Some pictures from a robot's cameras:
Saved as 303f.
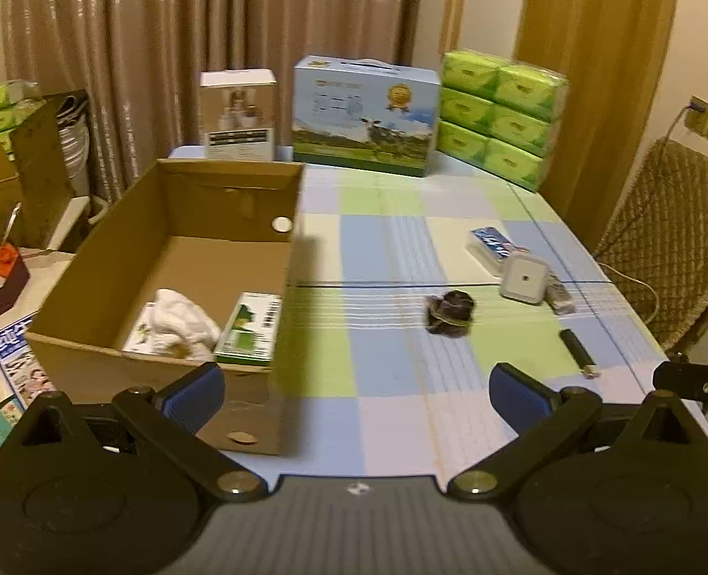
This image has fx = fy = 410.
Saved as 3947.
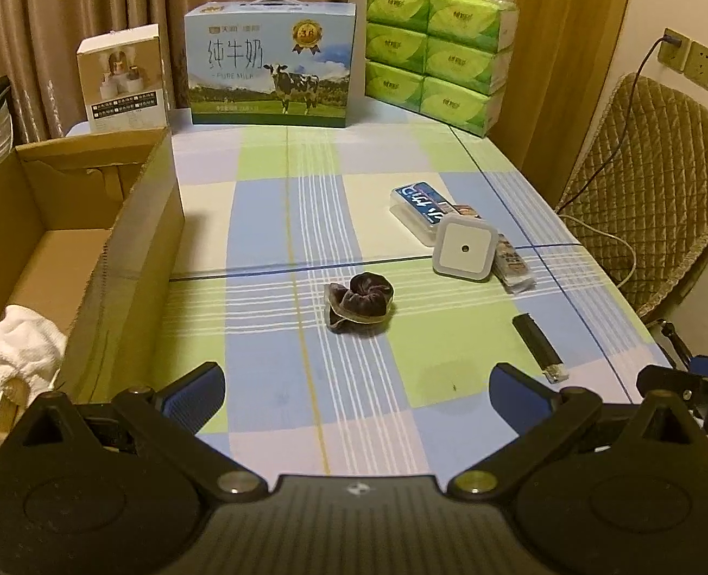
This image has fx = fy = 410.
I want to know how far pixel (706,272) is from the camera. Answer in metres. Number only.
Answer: 0.654
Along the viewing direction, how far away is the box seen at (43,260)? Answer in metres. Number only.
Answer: 0.387
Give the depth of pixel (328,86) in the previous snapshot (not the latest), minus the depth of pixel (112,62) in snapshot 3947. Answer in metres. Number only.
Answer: 0.235
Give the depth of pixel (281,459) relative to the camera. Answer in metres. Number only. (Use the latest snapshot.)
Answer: 0.282
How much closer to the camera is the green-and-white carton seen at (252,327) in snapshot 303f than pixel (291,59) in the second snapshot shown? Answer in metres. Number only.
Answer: 0.159
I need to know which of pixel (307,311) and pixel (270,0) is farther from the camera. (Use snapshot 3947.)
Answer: pixel (270,0)
